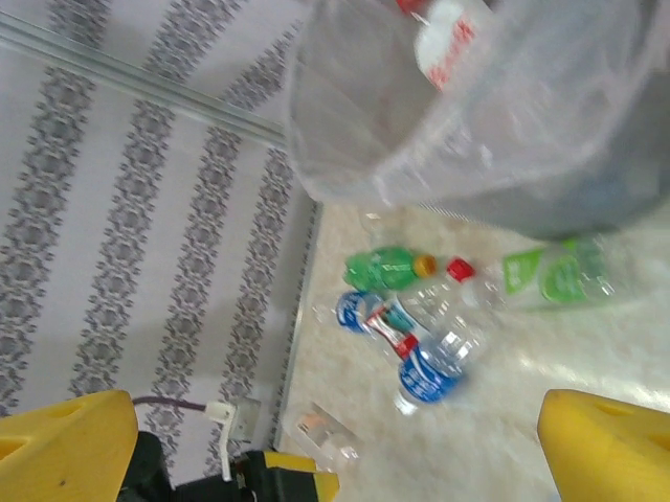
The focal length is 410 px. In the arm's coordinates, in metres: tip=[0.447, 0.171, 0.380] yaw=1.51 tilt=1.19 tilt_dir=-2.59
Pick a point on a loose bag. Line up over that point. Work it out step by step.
Loose bag: at (366, 136)
Where the gripper would land: right of the picture
Error right in the picture ≈ -0.165 m
Error up in the picture ≈ 0.263 m
Picture right, in the arm's axes = (cos(yaw), sin(yaw)) = (cos(1.51), sin(1.51)) = (0.061, 0.998)
Picture up, in the arm's axes = (-sin(yaw), cos(yaw)) = (-0.998, 0.061)
Move = error right * picture right + error up * picture up = -0.165 * (0.061, 0.998) + 0.263 * (-0.998, 0.061) = (-0.273, -0.149) m
Goal = tip + move = (0.447, 0.171) + (-0.273, -0.149) = (0.174, 0.022) m
Distance to move = sqrt((-0.273)^2 + (-0.149)^2) = 0.311 m
Lined up to begin with (within 0.02 m)? 0.311 >= 0.02, so no
